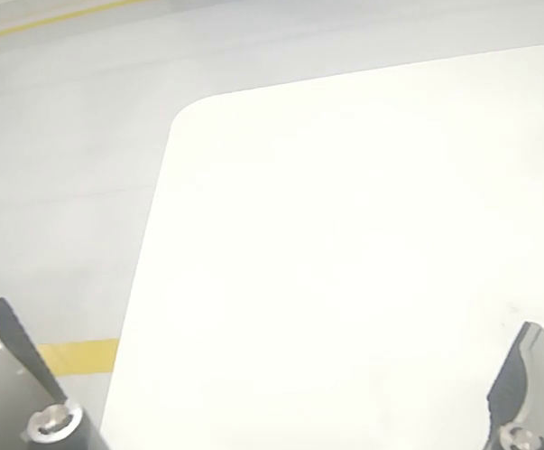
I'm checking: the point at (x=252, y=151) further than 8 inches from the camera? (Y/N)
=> Y
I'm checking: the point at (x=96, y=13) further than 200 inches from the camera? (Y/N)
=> N
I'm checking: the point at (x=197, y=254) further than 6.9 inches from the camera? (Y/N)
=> Y
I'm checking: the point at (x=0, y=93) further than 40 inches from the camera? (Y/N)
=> Y
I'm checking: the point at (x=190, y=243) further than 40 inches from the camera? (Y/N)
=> N
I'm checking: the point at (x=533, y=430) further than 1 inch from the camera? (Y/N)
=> Y
